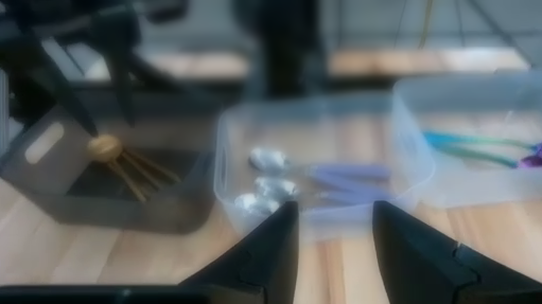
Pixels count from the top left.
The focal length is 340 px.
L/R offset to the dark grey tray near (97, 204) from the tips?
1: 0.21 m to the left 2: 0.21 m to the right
1
